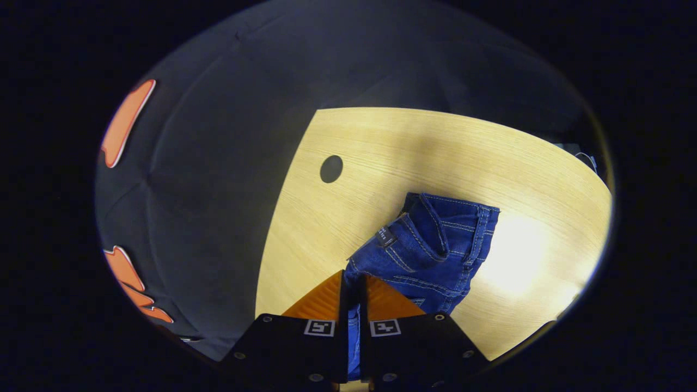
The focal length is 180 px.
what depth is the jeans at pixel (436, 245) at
0.152 metres.
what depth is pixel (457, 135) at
0.173 metres.
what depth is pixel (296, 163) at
0.380 metres.
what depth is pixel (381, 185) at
0.233 metres.
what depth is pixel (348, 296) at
0.101 metres.
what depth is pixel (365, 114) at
0.282 metres.
